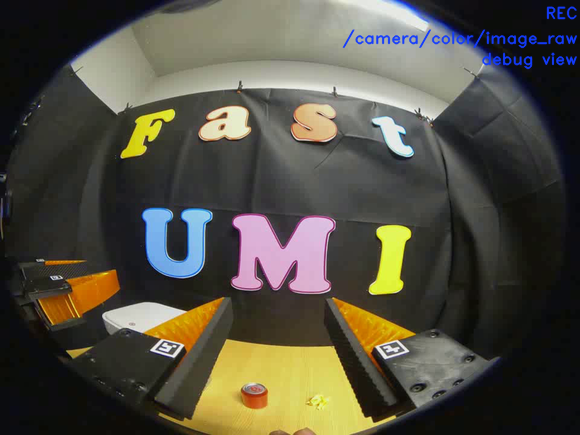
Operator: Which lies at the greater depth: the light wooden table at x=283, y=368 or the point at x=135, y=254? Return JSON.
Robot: {"answer": "point at x=135, y=254"}
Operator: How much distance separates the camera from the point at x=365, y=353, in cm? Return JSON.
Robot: {"answer_cm": 6.2}
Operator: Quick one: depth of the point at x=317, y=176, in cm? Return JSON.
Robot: {"answer_cm": 70.3}
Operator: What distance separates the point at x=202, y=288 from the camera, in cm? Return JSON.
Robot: {"answer_cm": 61.8}
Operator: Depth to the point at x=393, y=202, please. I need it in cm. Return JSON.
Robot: {"answer_cm": 69.4}
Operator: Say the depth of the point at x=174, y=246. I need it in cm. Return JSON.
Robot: {"answer_cm": 63.2}
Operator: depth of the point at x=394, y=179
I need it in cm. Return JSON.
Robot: {"answer_cm": 72.2}
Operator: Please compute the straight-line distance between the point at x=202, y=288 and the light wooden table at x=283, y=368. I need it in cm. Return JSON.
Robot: {"answer_cm": 46.2}
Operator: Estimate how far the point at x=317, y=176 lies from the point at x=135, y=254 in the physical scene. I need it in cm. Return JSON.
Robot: {"answer_cm": 81.3}
